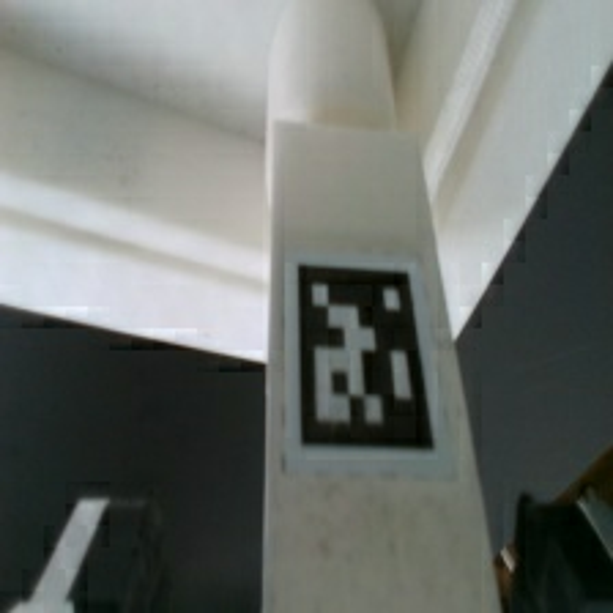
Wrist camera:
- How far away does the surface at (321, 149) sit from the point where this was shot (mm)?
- 88 millimeters
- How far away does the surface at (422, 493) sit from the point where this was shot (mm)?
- 63 millimeters
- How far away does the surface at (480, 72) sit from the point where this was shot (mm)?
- 92 millimeters
